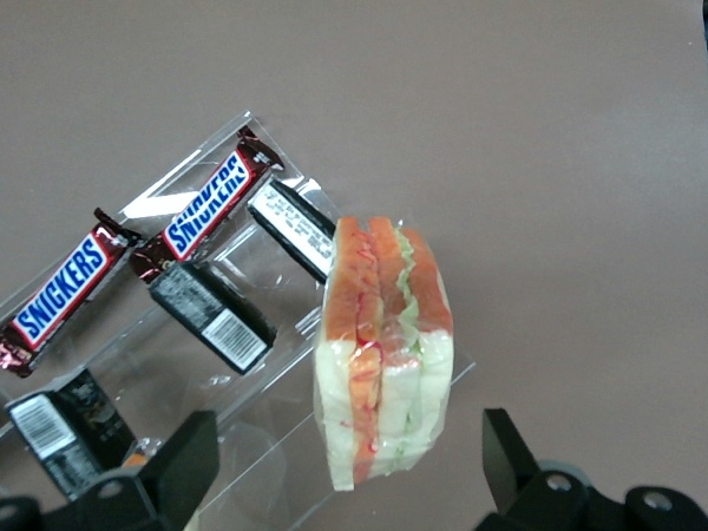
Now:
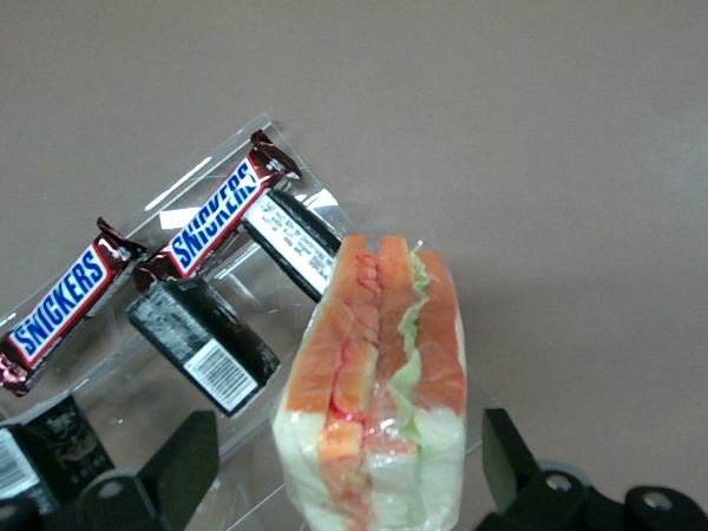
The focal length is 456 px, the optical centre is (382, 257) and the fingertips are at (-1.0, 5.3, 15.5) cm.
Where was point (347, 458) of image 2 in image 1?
[371, 373]
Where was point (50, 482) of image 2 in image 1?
[85, 438]
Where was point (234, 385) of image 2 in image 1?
[246, 347]
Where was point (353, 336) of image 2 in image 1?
[363, 291]
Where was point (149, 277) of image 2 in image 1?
[145, 262]
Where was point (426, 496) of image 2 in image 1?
[423, 404]
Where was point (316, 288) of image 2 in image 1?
[315, 263]
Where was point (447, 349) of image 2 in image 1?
[435, 297]
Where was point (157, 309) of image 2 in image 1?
[176, 285]
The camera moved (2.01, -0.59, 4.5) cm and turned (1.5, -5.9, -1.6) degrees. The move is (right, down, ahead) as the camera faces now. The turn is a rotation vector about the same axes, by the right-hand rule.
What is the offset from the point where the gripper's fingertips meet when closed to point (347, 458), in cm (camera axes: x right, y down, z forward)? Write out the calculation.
Same point in image 1: (371, 373)
Lens distortion: small
Corrected for the turn = (371, 373) rotated by (-1.5, 5.9, 1.6) degrees = (415, 386)
Disparity in y = 386 − 458 = -72 px
Pixels from centre = 386 − 257 = 129 px
Depth = (focal length × move down − pixels from centre × move ahead) ÷ disparity = (456 × (-0.59) − 129 × 4.5) ÷ (-72) = (-269.04 − 580.5) ÷ (-72) = -849.54 ÷ (-72) = 11.8 cm
Right of the camera = (x − centre x) × depth ÷ focal length = (347 − 382) × 11.8 ÷ 456 = -0.9 cm
Down from the camera = (y − centre y) × depth ÷ focal length = (458 − 257) × 11.8 ÷ 456 = 5.2 cm
From the fingertips = (right, down, depth) − fingertips = (-0.9, 5.2, 11.8) − (-1.0, 5.3, 15.5) = (0.1, -0.1, -3.7) cm
If I closed now, would that point be between the fingertips? maybe
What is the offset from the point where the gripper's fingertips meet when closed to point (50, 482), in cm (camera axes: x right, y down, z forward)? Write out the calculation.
Same point in image 1: (85, 438)
Lens distortion: small
Corrected for the turn = (85, 438) rotated by (-1.5, 5.9, 1.6) degrees = (141, 433)
Disparity in x = 141 − 50 = 91 px
Pixels from centre = 141 − 382 = -241 px
Depth = (focal length × move right − pixels from centre × move ahead) ÷ disparity = (456 × 2.01 − (-241) × 4.5) ÷ 91 = (916.56 − (-1084.5)) ÷ 91 = 2001.06 ÷ 91 = 22.0 cm
Right of the camera ≈ -16.2 cm
Down from the camera ≈ 11.0 cm
From the fingertips = (right, down, depth) − fingertips = (-16.2, 11.0, 22.0) − (-1.0, 5.3, 15.5) = (-15.2, 5.7, 6.5) cm
If I closed now, would that point be between the fingertips? no
